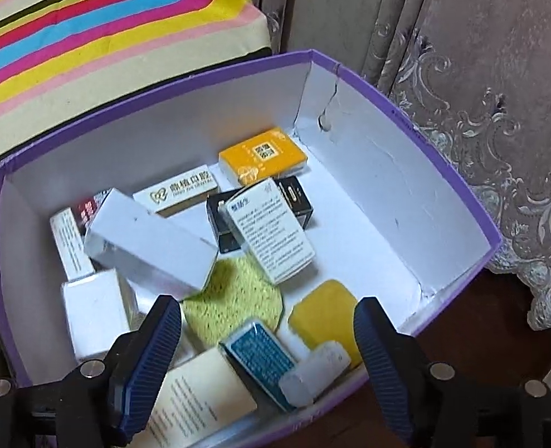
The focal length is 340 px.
camera range to point (189, 102) (m) = 0.271
camera range to point (36, 94) (m) = 0.249
lens-to-point (169, 86) distance (m) = 0.246
range to point (445, 165) (m) = 0.240
